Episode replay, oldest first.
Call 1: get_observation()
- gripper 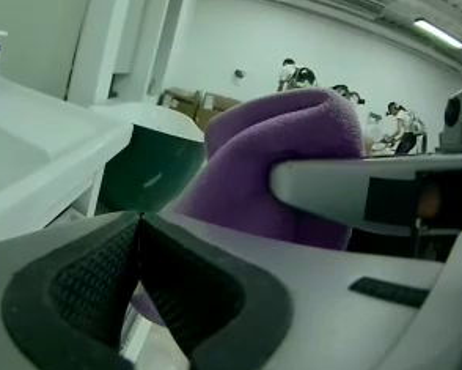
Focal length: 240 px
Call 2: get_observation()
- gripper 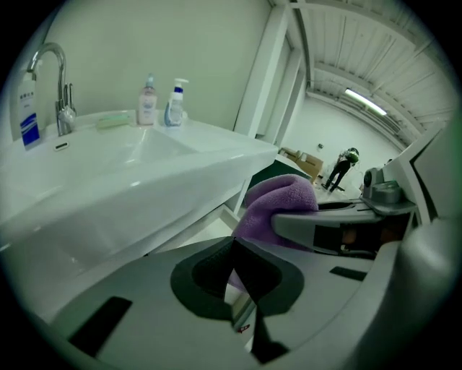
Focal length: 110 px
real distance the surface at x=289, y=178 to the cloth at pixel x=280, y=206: 0.03 meters.
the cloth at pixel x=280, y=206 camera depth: 0.12 meters.
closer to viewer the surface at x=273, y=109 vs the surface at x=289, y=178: The surface at x=289, y=178.
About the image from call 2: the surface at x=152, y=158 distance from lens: 0.27 meters.
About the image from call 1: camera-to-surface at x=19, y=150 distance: 0.29 meters.
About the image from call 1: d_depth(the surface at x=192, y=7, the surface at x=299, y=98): 2.92 meters.
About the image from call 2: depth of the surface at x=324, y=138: 2.76 meters.
